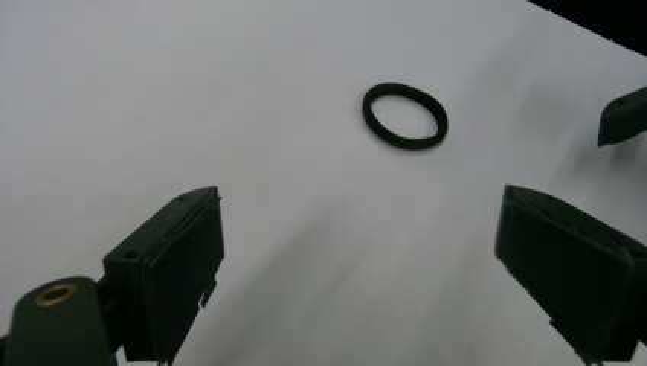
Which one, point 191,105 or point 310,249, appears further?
point 191,105

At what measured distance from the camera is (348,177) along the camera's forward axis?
0.548ft

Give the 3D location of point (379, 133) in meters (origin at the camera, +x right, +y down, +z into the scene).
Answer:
(0.031, -0.026, 0.179)

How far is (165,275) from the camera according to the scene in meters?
0.066

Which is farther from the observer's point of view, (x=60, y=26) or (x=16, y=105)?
(x=60, y=26)

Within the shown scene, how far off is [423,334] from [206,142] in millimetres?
134

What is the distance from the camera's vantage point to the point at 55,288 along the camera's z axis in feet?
0.200

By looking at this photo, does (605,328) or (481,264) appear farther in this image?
(481,264)

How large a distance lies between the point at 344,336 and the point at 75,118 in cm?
16.9

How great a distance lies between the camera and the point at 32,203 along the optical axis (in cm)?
14.4

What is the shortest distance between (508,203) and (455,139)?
107mm

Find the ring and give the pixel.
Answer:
(405,116)

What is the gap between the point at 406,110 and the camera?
0.633 ft

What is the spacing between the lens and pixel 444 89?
20.5cm

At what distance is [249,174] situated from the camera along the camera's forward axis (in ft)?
0.531

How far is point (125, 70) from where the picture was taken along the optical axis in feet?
0.614

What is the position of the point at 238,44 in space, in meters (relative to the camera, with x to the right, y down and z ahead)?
(-0.052, -0.086, 0.207)

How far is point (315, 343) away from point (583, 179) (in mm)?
170
